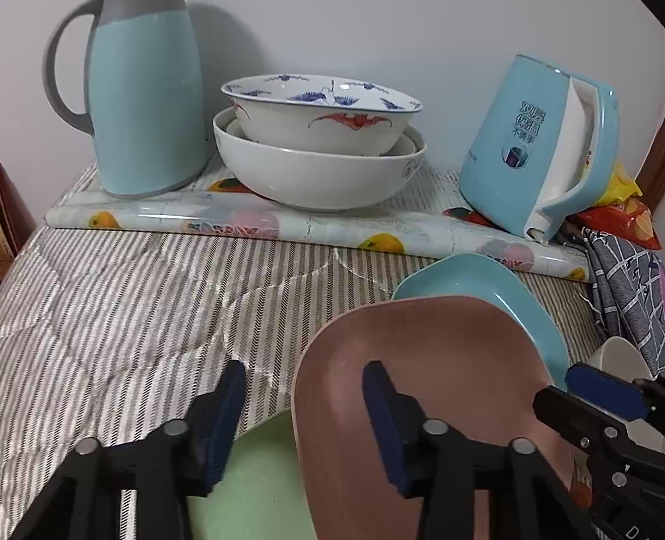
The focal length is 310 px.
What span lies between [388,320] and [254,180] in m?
0.146

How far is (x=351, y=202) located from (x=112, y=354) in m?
0.208

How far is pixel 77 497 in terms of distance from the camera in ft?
0.121

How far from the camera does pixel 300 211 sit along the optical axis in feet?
0.815

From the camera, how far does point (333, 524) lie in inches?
3.46

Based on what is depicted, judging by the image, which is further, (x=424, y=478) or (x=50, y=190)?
(x=50, y=190)

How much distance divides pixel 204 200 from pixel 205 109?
0.169 meters

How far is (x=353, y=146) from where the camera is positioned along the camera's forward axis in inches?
8.52

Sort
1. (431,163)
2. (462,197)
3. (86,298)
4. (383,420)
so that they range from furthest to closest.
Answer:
(431,163)
(462,197)
(86,298)
(383,420)

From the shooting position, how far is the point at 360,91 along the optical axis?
0.309m

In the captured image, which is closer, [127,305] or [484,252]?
[127,305]

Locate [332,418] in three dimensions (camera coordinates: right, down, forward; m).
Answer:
(0.001, 0.068, 0.131)

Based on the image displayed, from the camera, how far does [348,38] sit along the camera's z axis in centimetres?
28.7

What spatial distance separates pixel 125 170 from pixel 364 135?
0.735ft

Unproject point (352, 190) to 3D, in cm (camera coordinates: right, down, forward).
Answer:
(1.5, -5.8, 22.4)

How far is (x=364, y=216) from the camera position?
0.873 ft

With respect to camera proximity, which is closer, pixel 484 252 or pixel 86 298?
pixel 86 298

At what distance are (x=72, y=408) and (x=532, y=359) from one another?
0.938 ft

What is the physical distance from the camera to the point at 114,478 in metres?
0.053

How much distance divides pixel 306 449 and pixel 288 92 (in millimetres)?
339

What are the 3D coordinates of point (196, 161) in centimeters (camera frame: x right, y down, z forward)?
(-14.1, -11.8, 29.2)

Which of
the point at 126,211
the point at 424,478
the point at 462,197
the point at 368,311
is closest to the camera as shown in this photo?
the point at 424,478

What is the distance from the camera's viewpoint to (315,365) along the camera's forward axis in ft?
0.440
